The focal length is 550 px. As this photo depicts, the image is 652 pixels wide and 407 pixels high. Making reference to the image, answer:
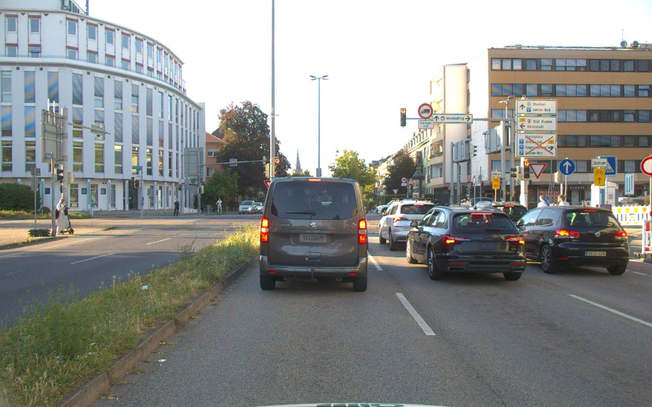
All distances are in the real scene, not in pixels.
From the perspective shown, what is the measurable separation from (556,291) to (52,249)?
649 inches

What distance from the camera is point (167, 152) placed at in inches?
2863

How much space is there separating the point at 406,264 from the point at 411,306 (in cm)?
544

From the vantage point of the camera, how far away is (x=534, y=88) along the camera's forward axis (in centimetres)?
6363

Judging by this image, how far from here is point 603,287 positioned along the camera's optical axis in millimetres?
10118

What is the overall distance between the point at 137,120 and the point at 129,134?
2.16 metres

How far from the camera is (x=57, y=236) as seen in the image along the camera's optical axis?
81.7 ft

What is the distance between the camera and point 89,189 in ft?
203

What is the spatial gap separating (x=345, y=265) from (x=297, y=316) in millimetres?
1848

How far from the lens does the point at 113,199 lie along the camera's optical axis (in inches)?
2590

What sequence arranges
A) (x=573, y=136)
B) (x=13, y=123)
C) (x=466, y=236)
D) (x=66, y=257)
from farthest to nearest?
(x=573, y=136) → (x=13, y=123) → (x=66, y=257) → (x=466, y=236)

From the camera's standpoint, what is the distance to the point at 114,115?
6416cm

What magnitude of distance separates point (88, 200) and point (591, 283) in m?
60.5

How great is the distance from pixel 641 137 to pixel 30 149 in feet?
229

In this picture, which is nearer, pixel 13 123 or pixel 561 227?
pixel 561 227

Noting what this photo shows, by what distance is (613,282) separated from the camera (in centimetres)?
1080

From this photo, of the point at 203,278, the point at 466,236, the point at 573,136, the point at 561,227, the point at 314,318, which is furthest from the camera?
the point at 573,136

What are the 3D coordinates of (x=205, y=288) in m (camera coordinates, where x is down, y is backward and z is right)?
(1.31, -8.47, -1.94)

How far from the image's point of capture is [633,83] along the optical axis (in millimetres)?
64396

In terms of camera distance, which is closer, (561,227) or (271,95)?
(561,227)

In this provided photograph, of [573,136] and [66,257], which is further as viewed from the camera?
[573,136]

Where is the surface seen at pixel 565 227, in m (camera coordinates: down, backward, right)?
(0.57, -11.96, 5.10)

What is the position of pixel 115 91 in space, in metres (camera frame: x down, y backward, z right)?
(-12.20, -64.45, -25.35)
